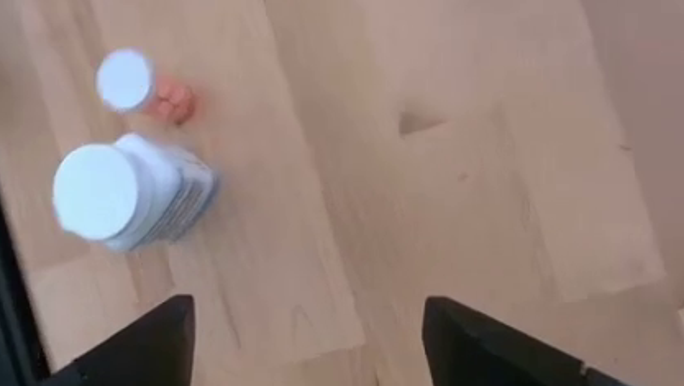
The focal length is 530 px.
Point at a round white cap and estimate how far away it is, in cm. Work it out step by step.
Pixel: (94, 183)
Opposite edges: (95, 145), (95, 238)
Apparent size = 238 - 145 = 93 px
Actual size ≈ 3.8 cm
Depth = focal length × actual size / apparent size = 530 × 3.8 / 93 = 21.7 cm
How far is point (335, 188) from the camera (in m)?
0.28
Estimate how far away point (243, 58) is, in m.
0.28
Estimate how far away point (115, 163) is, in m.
0.21
